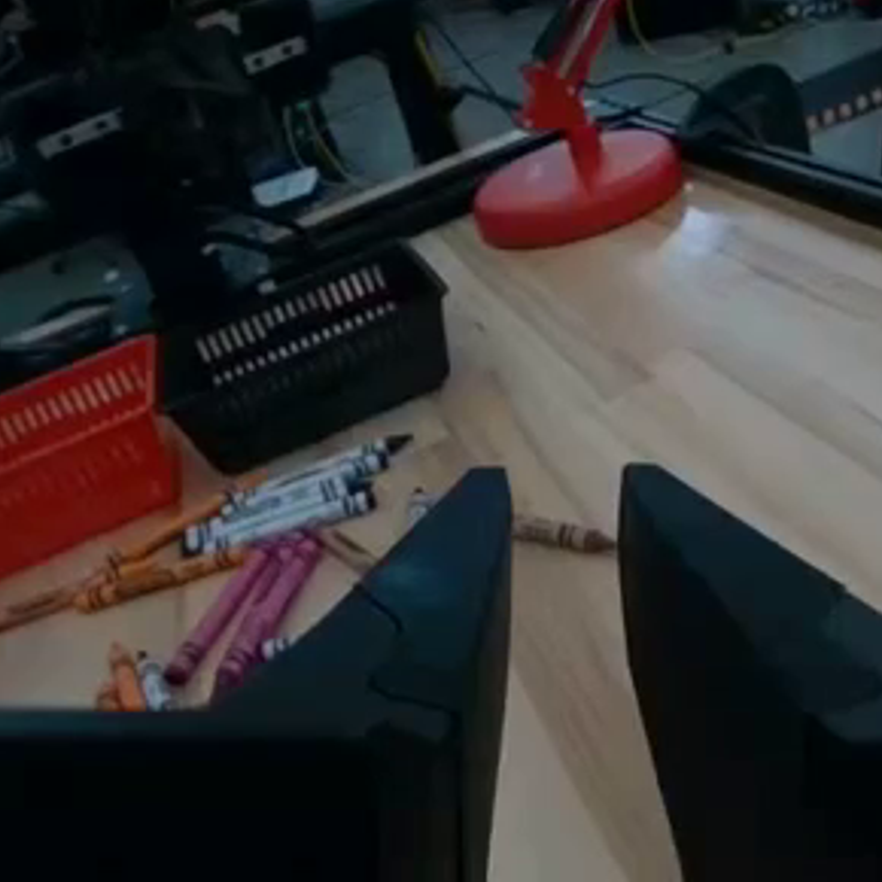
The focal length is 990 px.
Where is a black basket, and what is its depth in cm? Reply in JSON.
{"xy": [323, 354], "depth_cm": 50.4}
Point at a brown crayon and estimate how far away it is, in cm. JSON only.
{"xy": [147, 579], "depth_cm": 43.8}
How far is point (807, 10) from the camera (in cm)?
388.4
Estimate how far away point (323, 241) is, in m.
0.776
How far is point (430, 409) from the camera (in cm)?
50.4
